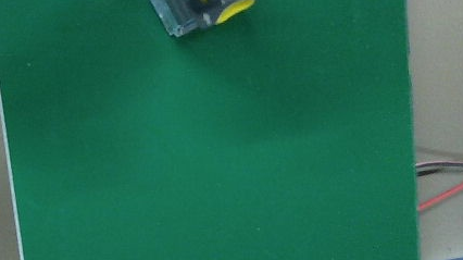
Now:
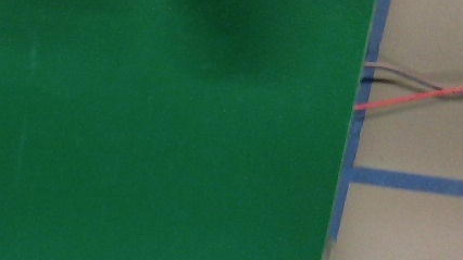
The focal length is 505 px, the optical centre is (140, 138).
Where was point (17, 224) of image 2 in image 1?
out of view
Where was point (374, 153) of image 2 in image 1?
[441, 246]
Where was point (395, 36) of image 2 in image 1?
[428, 123]
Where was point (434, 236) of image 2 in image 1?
out of view
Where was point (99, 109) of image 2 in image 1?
out of view
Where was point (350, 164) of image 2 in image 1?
out of view
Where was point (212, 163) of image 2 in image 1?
out of view
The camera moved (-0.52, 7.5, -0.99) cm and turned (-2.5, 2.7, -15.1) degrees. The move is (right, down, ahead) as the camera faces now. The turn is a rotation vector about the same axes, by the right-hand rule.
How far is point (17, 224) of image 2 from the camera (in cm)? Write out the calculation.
Match in image 1: out of view, so can't triangulate
Depth by eye ~ 20.6 cm
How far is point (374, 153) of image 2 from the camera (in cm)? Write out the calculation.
Match in image 1: (441, 246)
Lens distortion: small
With the camera's turn undone = (441, 246) rotated by (2.5, -2.7, 15.1) degrees = (373, 290)
Shift in y = 290 - 153 = 137 px
Pixels from centre = 290 - 138 = 152 px
Depth = (focal length * move down - pixels from centre * move ahead) / shift = (505 * 7.5 - 152 * (-0.99)) / 137 = (3787.5 - (-150.48)) / 137 = 3937.98 / 137 = 28.7 cm
